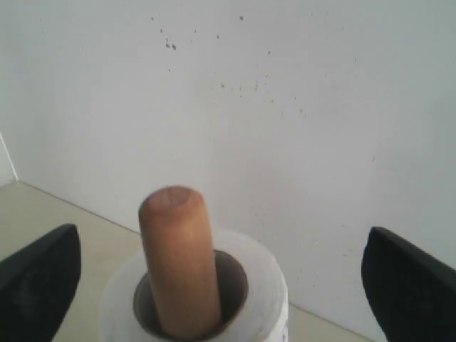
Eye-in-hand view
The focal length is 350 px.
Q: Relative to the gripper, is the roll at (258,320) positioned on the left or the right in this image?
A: right
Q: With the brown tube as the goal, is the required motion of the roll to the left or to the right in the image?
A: left
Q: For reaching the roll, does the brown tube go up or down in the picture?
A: down
